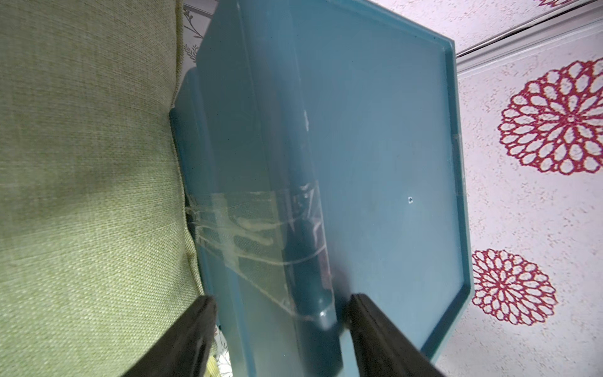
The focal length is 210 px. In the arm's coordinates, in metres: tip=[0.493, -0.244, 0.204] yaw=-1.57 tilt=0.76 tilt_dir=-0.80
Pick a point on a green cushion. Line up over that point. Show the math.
Green cushion: at (99, 272)
Spot straight below the gripper: (287, 305)
Error right in the image ~ -0.075 m
Error up in the image ~ 0.005 m
Image right, in the arm's axes = (cos(yaw), sin(yaw)) = (cos(-1.57), sin(-1.57)) = (0.001, -1.000)
Image up, in the arm's axes = (-sin(yaw), cos(yaw)) = (1.000, 0.001)
Move = error right * image right + error up * image up = -0.075 * (0.001, -1.000) + 0.005 * (1.000, 0.001) = (0.005, 0.075) m
Target = tip + move = (0.493, -0.244) + (0.005, 0.075) = (0.498, -0.169) m
Length of the move = sqrt(0.005**2 + 0.075**2) = 0.075 m
Lined up to begin with (within 0.02 m)? 0.075 >= 0.02, so no
